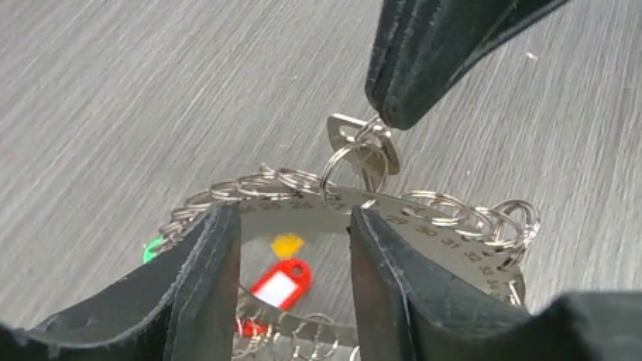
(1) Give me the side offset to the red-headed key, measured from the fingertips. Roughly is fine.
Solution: Left: 7 mm
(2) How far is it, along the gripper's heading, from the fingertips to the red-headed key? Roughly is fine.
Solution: 48 mm
